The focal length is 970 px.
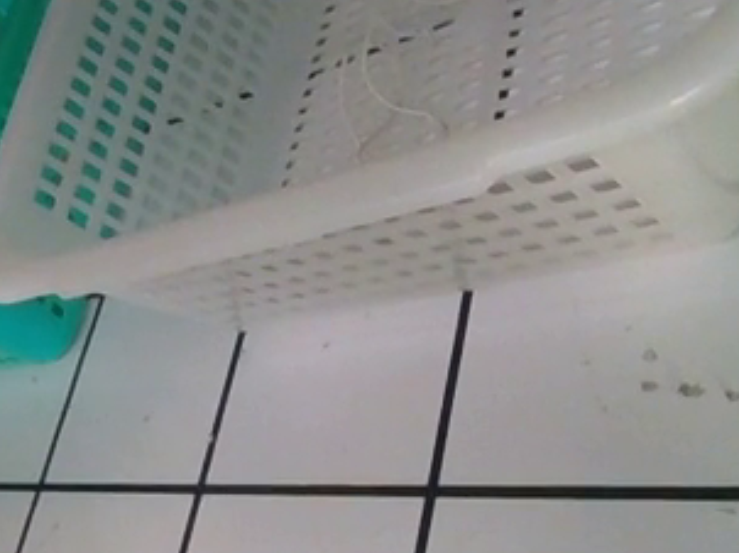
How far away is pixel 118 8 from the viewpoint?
1.288 feet

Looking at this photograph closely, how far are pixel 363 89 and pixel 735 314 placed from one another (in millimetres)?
193

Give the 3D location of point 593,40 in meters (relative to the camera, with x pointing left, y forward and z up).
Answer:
(-0.075, 0.357, 0.079)

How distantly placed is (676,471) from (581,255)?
0.068 metres

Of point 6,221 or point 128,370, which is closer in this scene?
point 6,221

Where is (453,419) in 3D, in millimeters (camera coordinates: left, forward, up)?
(-26, 309, -46)

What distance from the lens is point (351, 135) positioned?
405mm

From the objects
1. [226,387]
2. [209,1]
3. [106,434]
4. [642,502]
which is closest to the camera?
[642,502]

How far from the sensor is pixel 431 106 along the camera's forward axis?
38.6cm

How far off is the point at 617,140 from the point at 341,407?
16.5 cm

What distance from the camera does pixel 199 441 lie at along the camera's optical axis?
0.367 meters

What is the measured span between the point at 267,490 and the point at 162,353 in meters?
0.099

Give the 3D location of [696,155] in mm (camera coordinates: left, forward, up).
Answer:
(-71, 231, 26)

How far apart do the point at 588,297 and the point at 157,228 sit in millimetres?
132

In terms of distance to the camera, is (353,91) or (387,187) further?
(353,91)

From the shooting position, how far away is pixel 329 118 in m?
0.419

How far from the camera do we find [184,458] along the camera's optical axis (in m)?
0.367

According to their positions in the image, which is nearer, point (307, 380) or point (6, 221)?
point (6, 221)

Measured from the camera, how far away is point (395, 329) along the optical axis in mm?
343

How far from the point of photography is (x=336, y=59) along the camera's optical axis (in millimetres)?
437

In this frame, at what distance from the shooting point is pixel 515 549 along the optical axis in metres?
0.274

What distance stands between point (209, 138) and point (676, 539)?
24.4 centimetres

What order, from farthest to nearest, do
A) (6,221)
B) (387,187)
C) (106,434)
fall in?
(106,434), (6,221), (387,187)
